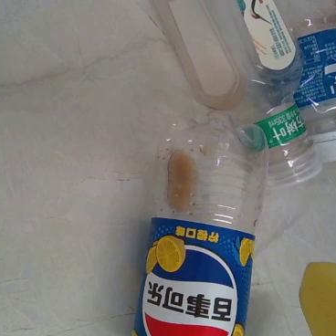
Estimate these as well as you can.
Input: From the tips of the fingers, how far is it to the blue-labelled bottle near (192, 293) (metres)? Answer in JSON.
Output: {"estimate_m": 0.091}
